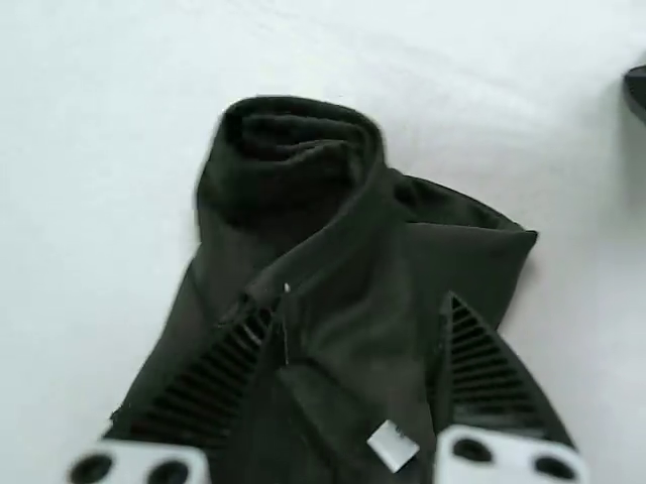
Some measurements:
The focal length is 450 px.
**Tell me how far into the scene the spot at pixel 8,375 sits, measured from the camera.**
approximately 251 millimetres

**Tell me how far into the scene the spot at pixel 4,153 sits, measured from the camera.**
approximately 248 millimetres

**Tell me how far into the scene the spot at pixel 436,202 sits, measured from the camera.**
approximately 197 millimetres

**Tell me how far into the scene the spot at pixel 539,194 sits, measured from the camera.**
approximately 196 millimetres

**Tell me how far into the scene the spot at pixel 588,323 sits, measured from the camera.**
approximately 194 millimetres

